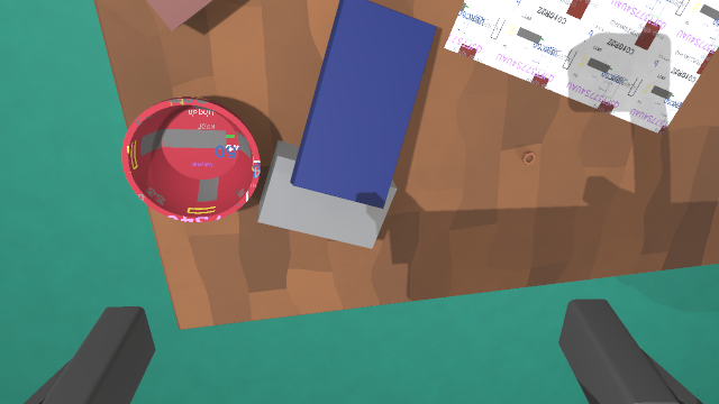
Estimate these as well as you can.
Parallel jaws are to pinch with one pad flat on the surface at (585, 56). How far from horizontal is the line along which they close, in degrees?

90

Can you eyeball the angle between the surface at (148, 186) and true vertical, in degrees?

11

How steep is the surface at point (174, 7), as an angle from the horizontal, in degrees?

0

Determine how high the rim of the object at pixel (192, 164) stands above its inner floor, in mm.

37

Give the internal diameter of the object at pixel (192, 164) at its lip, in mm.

79

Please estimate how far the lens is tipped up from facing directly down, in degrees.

27

